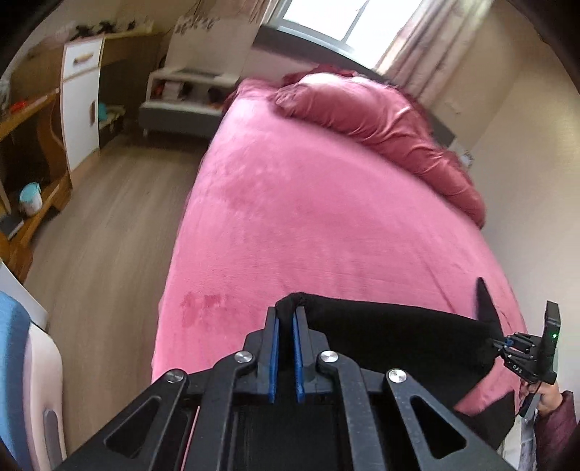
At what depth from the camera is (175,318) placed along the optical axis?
0.21 metres

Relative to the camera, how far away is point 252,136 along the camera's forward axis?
0.53 meters

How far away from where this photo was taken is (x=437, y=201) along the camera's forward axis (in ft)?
2.83

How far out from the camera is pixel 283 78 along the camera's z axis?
113.1 cm

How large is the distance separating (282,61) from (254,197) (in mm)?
1307

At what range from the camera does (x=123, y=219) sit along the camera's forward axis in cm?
76.5

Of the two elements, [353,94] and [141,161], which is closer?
[353,94]

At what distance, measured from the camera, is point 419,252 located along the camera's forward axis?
1.575ft

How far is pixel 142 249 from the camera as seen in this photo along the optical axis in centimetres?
73.0

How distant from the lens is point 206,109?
3.423ft

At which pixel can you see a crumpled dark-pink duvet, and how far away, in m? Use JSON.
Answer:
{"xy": [381, 123], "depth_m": 0.794}

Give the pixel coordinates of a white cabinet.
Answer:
(82, 101)

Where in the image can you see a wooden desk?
(37, 107)

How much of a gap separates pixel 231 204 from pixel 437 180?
1.10m

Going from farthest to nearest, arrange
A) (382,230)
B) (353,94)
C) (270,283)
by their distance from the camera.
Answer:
(353,94) → (382,230) → (270,283)

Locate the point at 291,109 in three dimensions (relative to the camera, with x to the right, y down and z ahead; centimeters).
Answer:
(2.3, -52.2, 72.1)

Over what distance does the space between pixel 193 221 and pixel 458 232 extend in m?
0.99

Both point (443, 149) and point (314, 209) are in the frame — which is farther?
point (443, 149)

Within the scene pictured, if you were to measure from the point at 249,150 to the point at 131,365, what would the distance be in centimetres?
70.4

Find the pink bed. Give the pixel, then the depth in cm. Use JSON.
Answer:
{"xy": [326, 217], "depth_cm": 41.4}

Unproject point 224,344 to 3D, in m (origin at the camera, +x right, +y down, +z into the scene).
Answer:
(-0.065, 0.102, 0.218)
